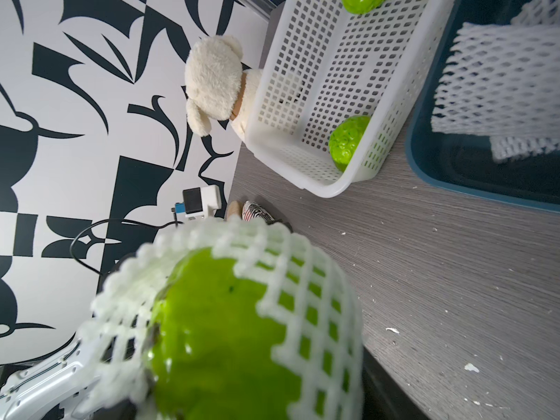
Tell me the distance from the viewpoint to the dark blue tray at (519, 200).
Answer:
19.1 centimeters
In the actual world, the spot at pixel (510, 36) is how far from the dark blue tray at (519, 200)?
Answer:
11.5 centimeters
camera-to-spot at pixel (161, 63) minus camera-to-spot at pixel (510, 145)?
Answer:
32.3 centimeters
At what distance from the camera does the spot at pixel (325, 155) appear?
Answer:
41.8 centimeters
Where along the depth axis is the spot at pixel (510, 36), counting from the camera?
Answer:
19.2 centimeters
Camera distance of the spot at pixel (25, 147)?
Answer:
45.3 centimeters
How far is it from the spot at pixel (325, 155) over to the spot at pixel (161, 63)?
Answer:
46.4 centimeters
Based on this photo, what's the distance between the spot at pixel (510, 145) and the spot at pixel (25, 147)?
Answer:
78.1 centimeters
